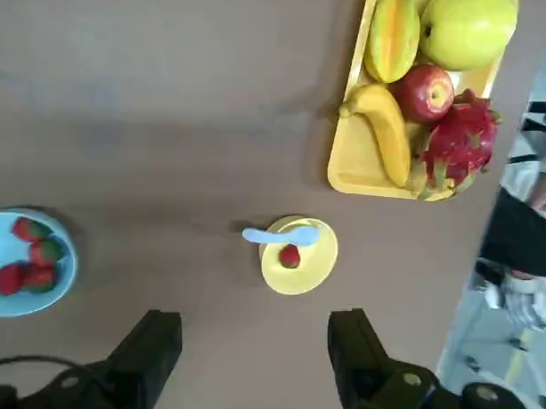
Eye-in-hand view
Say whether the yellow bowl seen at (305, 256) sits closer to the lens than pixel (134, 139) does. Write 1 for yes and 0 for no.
0
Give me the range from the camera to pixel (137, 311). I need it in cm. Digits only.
47
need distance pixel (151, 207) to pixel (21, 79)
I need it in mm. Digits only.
184
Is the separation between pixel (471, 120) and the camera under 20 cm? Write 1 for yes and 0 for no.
0
